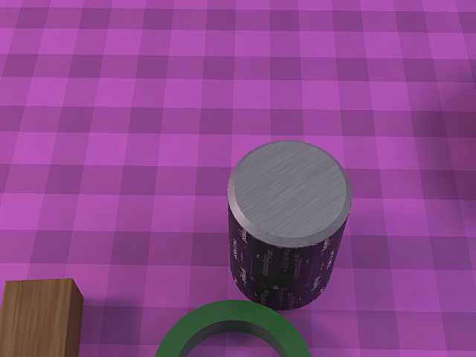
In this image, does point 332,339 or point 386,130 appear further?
point 386,130

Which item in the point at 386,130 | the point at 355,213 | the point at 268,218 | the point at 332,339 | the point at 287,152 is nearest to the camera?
the point at 268,218

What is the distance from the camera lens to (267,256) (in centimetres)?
37.7

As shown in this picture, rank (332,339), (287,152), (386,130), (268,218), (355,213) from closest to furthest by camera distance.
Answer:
(268,218), (287,152), (332,339), (355,213), (386,130)

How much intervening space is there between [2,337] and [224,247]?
16.5 cm

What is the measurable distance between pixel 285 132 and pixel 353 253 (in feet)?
0.40

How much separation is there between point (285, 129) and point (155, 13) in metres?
0.18

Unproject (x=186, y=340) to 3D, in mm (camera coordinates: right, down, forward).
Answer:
(-34, 105, 416)

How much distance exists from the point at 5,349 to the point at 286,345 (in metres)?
0.18

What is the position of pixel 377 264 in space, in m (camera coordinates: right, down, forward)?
(0.102, 0.063, 0.470)

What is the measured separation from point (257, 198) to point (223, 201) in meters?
0.13

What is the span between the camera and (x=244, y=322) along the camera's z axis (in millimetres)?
425

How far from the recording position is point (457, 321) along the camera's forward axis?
44.7 cm

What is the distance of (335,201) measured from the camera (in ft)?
1.22

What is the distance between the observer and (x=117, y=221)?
0.49m

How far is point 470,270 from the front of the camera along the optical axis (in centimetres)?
46.7

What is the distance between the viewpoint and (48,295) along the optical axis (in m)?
0.42

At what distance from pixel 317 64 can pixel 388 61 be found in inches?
2.50

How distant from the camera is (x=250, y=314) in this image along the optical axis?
0.43 metres

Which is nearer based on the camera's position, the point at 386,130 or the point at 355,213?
the point at 355,213

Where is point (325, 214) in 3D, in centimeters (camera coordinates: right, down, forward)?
(5.0, 2.1, 36.7)

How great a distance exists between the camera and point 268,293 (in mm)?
424

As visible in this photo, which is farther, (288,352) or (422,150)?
(422,150)
